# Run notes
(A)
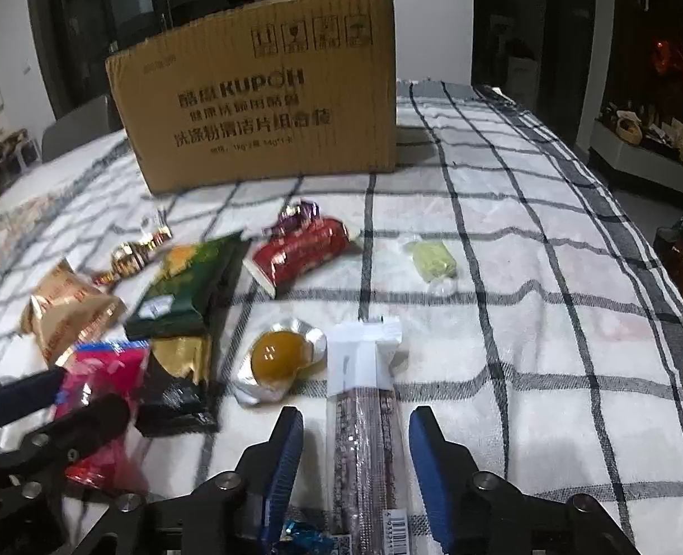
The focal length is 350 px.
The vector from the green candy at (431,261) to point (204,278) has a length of 11.8 centimetres.
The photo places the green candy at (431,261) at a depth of 18.1 centimetres.
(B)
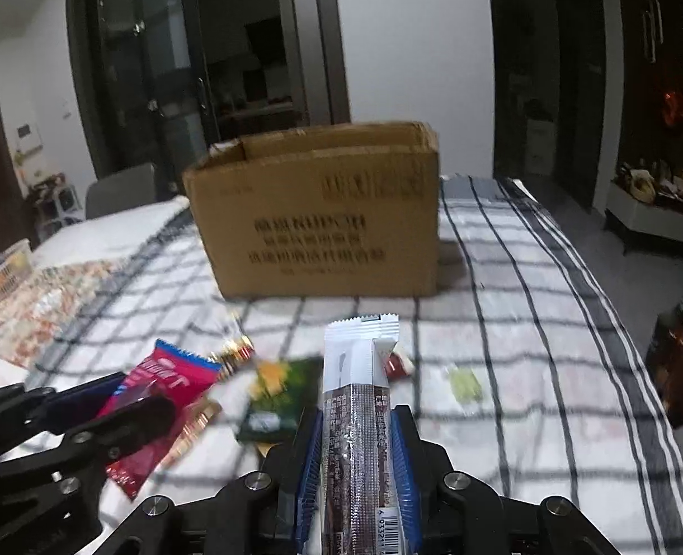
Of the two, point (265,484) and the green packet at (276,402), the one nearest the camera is point (265,484).
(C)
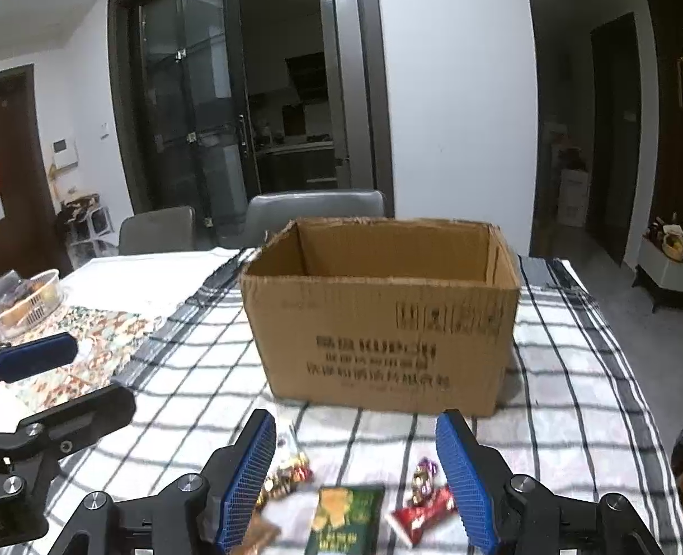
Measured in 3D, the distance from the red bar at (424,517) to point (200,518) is 20.9 centimetres.
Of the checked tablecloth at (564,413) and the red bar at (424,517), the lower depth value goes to the red bar.
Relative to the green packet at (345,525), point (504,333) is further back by 4.3 centimetres.
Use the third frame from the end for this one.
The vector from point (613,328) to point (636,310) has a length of 3.0 centimetres.
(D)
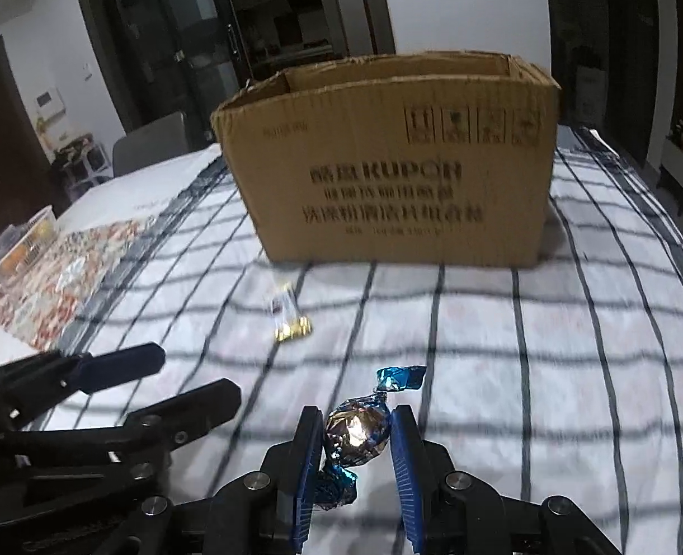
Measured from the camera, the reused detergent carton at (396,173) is 22.1 centimetres away.
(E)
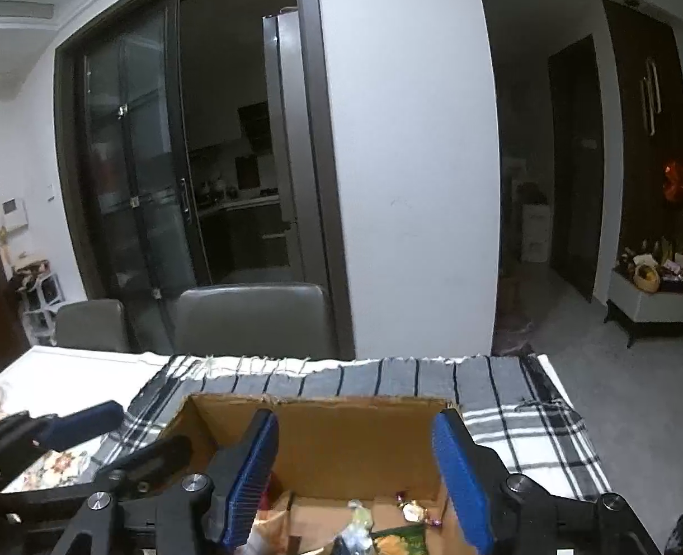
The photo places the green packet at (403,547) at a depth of 23.8 centimetres.
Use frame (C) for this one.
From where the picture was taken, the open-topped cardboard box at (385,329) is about 27.2 centimetres away.
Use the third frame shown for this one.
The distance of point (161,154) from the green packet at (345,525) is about 212.3 centimetres.
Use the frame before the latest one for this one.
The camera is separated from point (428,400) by 18.9 centimetres.
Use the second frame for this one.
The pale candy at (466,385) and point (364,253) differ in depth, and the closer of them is the pale candy at (466,385).
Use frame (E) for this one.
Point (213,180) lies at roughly 370.3 centimetres from the camera.
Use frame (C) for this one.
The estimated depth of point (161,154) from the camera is 177.3 centimetres.
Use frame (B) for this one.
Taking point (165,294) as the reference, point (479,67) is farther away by 70.5 centimetres.
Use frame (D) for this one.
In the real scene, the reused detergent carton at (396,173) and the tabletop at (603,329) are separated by 18.3 centimetres, point to point.
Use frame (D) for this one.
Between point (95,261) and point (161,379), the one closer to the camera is point (161,379).
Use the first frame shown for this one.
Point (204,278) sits 16.5 centimetres from the camera.
